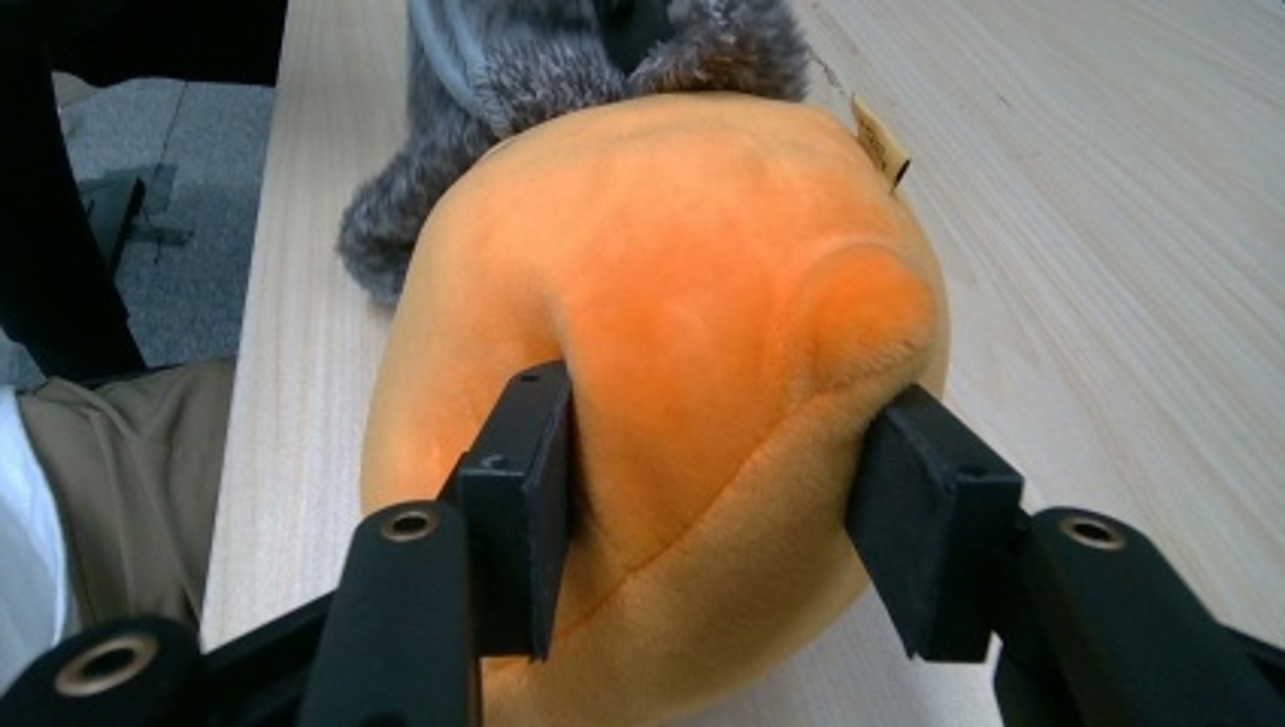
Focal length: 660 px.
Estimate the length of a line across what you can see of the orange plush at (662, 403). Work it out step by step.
Actual size ≈ 9.2 cm
Edges: (512, 144), (802, 645)
Size in pixels = sqrt((802 - 512)^2 + (645 - 144)^2) = 579 px
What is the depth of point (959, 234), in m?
0.264
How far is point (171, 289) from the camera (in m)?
1.082
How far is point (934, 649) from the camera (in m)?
0.073
